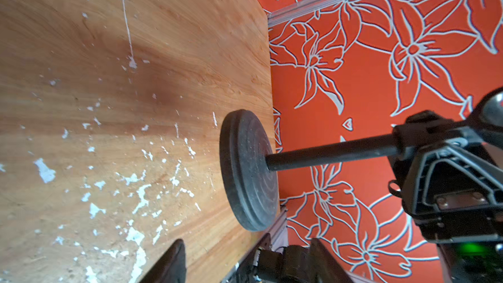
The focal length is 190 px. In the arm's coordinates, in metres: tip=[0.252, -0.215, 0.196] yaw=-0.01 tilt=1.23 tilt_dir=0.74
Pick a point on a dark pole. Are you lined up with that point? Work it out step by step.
Dark pole: at (381, 145)
Spot straight below the gripper: (68, 220)
Offset right in the picture ≈ 0.089 m
Offset up in the picture ≈ 0.058 m
Picture right, in the arm's axes = (cos(yaw), sin(yaw)) = (cos(-0.01), sin(-0.01)) = (1.000, -0.010)
Picture up, in the arm's axes = (-sin(yaw), cos(yaw)) = (0.010, 1.000)
Move = offset right * picture right + offset up * picture up = 0.089 * (1.000, -0.010) + 0.058 * (0.010, 1.000) = (0.090, 0.057) m
New position = tip + move = (0.252, -0.215) + (0.090, 0.057) = (0.342, -0.158) m
Distance to move = sqrt(0.090^2 + 0.057^2) = 0.107 m
Lined up (within 0.02 m)? 0.107 >= 0.02, so no
